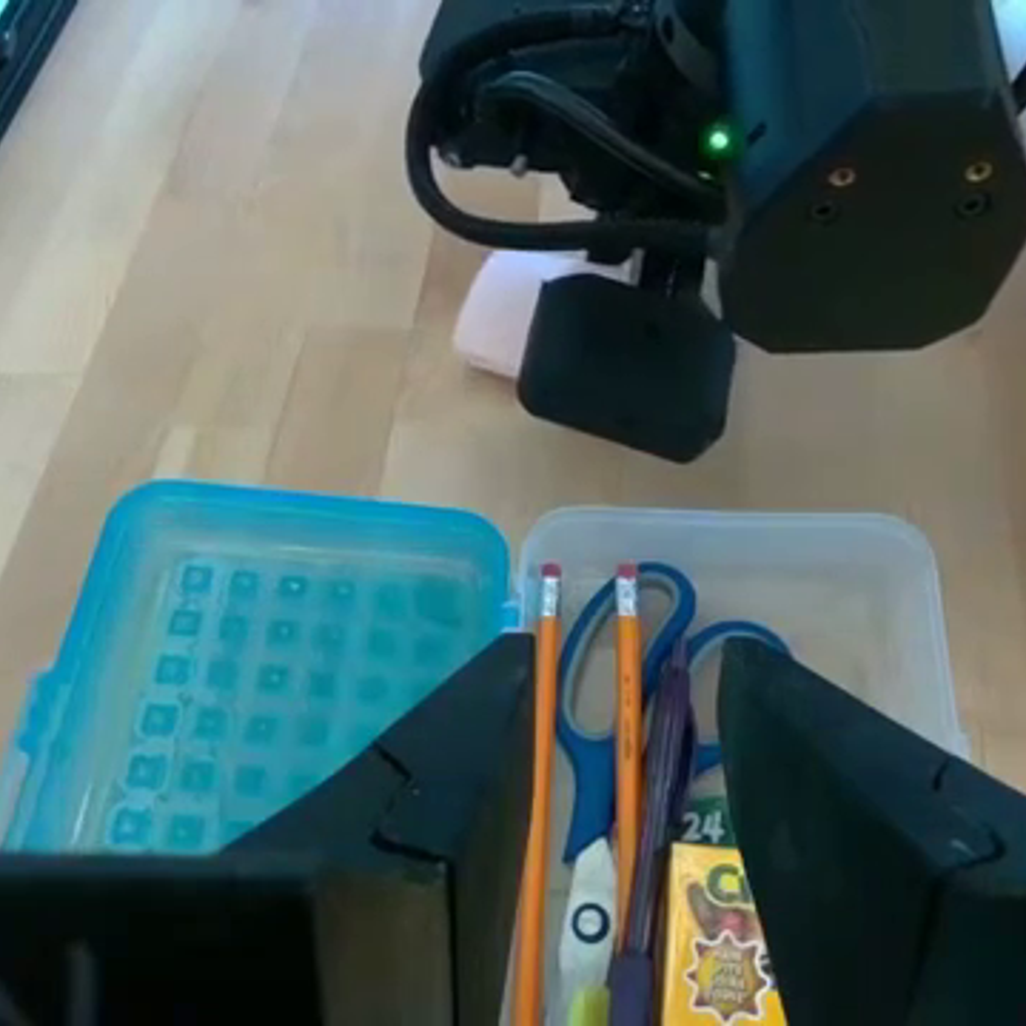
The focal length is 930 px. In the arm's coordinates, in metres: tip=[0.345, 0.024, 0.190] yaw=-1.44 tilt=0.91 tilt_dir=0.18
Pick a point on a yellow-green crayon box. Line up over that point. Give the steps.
Yellow-green crayon box: at (711, 927)
Going straight down, the gripper lands at: (625, 924)
Offset right in the image ~ 0.022 m
Offset up in the image ~ -0.003 m
Image right, in the arm's axes = (cos(yaw), sin(yaw)) = (cos(-1.44), sin(-1.44)) = (0.130, -0.991)
Image up, in the arm's axes = (-sin(yaw), cos(yaw)) = (0.991, 0.130)
Move = offset right * image right + offset up * image up = 0.022 * (0.130, -0.991) + (-0.003) * (0.991, 0.130) = (0.000, -0.022) m
Goal = tip + move = (0.345, 0.024) + (0.000, -0.022) = (0.345, 0.002) m
Distance to move = sqrt(0.000**2 + (-0.022)**2) = 0.022 m
Already lined up (within 0.02 m)? 0.022 >= 0.02, so no
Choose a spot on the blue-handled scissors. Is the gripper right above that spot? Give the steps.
Blue-handled scissors: at (659, 617)
Going straight down, the gripper lands at: (625, 924)
Offset right in the image ~ 0.016 m
Offset up in the image ~ 0.100 m
Image right, in the arm's axes = (cos(yaw), sin(yaw)) = (cos(-1.44), sin(-1.44)) = (0.130, -0.991)
Image up, in the arm's axes = (-sin(yaw), cos(yaw)) = (0.991, 0.130)
Move = offset right * image right + offset up * image up = 0.016 * (0.130, -0.991) + 0.100 * (0.991, 0.130) = (0.101, -0.003) m
Goal = tip + move = (0.345, 0.024) + (0.101, -0.003) = (0.446, 0.021) m
Distance to move = sqrt(0.101**2 + (-0.003)**2) = 0.101 m
Lined up (within 0.02 m)? 0.101 >= 0.02, so no
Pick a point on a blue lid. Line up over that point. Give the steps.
Blue lid: at (269, 671)
Going straight down, the gripper lands at: (625, 924)
Offset right in the image ~ -0.117 m
Offset up in the image ~ 0.082 m
Image right, in the arm's axes = (cos(yaw), sin(yaw)) = (cos(-1.44), sin(-1.44)) = (0.130, -0.991)
Image up, in the arm's axes = (-sin(yaw), cos(yaw)) = (0.991, 0.130)
Move = offset right * image right + offset up * image up = -0.117 * (0.130, -0.991) + 0.082 * (0.991, 0.130) = (0.066, 0.127) m
Goal = tip + move = (0.345, 0.024) + (0.066, 0.127) = (0.411, 0.151) m
Distance to move = sqrt(0.066**2 + 0.127**2) = 0.143 m
Already lined up (within 0.02 m)? 0.143 >= 0.02, so no
